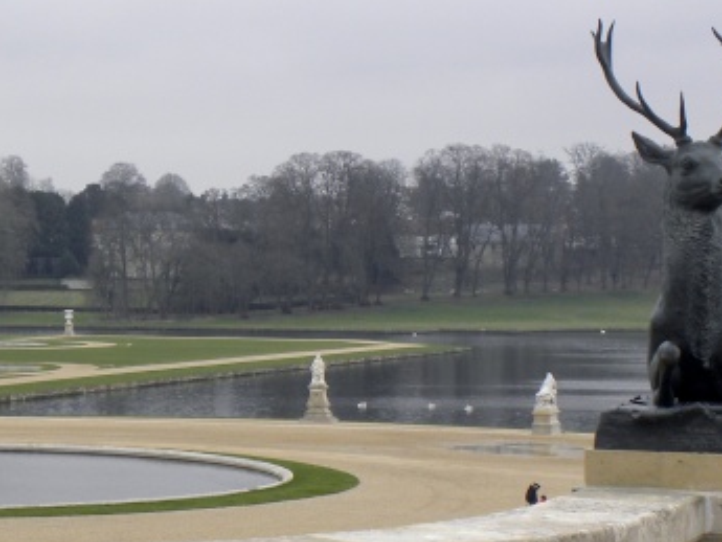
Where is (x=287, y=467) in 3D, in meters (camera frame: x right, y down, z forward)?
(-1.09, 2.92, 25.99)

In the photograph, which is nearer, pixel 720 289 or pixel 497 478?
pixel 720 289

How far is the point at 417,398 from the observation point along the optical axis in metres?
50.4

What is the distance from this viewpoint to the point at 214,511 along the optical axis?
20970 mm

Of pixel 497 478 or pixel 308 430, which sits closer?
pixel 497 478

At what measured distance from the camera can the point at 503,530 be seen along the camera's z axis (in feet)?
19.8

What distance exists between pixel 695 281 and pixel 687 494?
41.9 inches

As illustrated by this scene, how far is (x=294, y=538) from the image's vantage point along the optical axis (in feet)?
19.2

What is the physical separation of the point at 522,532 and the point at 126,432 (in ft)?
88.6

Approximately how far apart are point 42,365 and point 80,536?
40737 millimetres

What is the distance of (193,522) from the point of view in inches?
783

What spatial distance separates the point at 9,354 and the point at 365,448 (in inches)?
1485

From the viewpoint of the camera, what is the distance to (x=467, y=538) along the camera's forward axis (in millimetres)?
5833

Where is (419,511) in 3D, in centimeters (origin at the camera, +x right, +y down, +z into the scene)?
(71, 294, 2146)

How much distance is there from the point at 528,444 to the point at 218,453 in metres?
6.44

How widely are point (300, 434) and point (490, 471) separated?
7.43 metres

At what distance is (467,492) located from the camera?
2352cm

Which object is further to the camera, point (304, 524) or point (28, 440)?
point (28, 440)

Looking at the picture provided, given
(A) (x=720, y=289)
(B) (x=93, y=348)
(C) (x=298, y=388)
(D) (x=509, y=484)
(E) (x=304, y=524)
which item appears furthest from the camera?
(B) (x=93, y=348)

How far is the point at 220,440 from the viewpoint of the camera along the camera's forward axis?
31380mm

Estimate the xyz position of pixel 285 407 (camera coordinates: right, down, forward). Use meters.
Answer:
(-2.00, 3.61, 46.38)

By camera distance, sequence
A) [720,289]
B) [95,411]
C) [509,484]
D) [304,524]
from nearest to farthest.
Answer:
1. [720,289]
2. [304,524]
3. [509,484]
4. [95,411]

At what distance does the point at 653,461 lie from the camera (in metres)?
7.37
